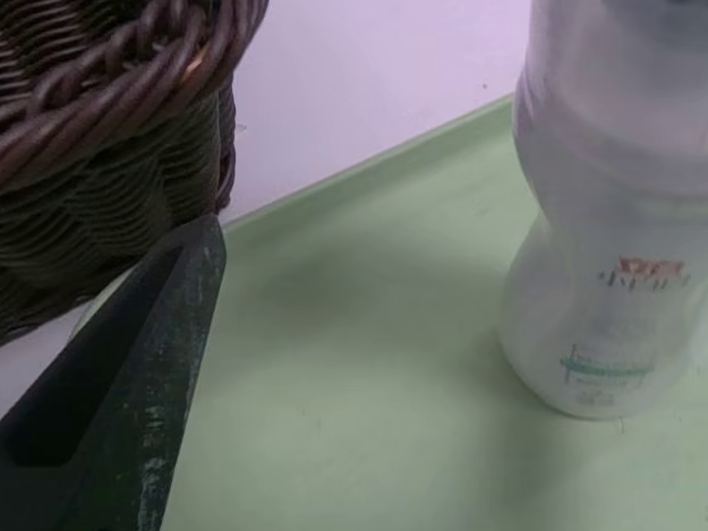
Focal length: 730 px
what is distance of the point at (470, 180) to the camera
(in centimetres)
It's about 23 centimetres away.

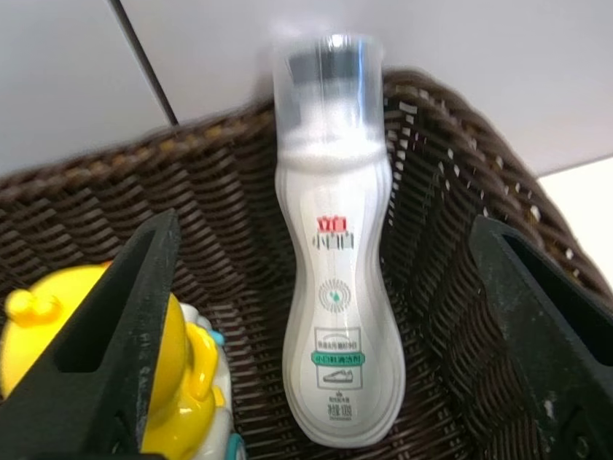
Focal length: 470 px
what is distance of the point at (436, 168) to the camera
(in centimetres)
It's about 19 centimetres away.

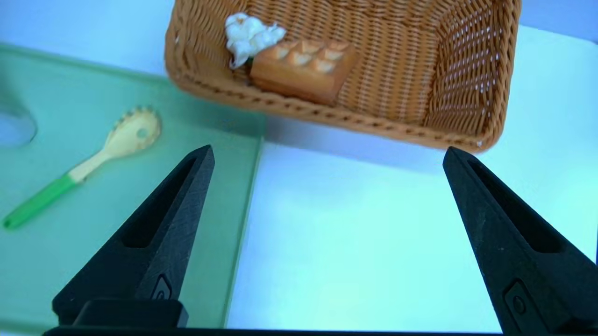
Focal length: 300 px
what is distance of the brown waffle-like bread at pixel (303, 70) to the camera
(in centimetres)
It's about 28 centimetres away.

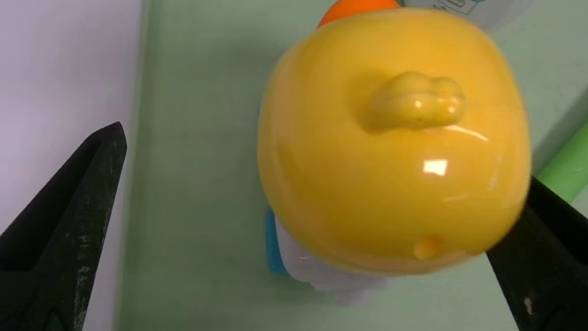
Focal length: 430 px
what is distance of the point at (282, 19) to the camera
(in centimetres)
It's about 19 centimetres away.

